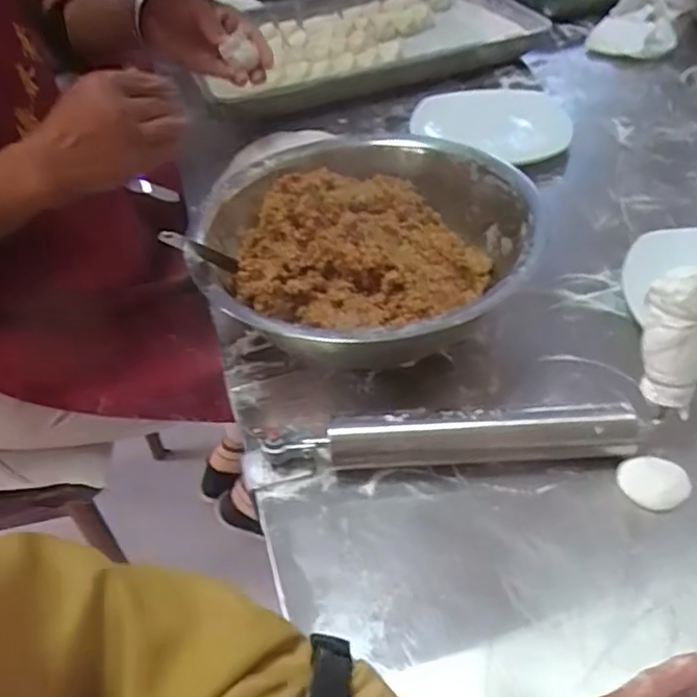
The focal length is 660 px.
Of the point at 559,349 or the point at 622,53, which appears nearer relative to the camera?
the point at 559,349

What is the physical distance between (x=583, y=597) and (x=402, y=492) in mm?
128

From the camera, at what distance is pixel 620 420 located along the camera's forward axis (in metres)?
0.435

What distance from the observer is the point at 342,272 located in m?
0.539

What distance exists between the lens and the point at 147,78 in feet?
1.877

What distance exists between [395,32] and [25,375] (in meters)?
0.801

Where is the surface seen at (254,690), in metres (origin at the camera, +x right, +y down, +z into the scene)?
(-0.040, 0.145, 0.277)

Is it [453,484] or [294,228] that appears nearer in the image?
[453,484]

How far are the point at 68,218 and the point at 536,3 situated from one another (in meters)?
0.799

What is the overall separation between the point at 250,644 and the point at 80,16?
0.792 metres

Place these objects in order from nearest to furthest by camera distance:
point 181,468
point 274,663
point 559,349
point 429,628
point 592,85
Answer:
point 274,663 < point 429,628 < point 559,349 < point 592,85 < point 181,468

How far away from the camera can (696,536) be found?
1.317 feet

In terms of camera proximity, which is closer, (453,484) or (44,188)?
(453,484)

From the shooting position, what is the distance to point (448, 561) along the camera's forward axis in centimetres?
40.9

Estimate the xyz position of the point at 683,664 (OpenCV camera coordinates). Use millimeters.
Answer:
(166, 156, 325)

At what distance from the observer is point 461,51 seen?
0.907 meters

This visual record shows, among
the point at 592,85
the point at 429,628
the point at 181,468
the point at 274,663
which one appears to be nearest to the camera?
the point at 274,663

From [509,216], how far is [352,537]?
30.1 centimetres

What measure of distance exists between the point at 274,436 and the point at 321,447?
3.4 cm

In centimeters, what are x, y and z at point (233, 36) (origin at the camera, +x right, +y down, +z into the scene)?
(-12.4, -33.8, 71.5)

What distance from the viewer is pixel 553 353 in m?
0.522

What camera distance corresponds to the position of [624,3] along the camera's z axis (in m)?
0.981

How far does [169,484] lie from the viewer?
1.319 m
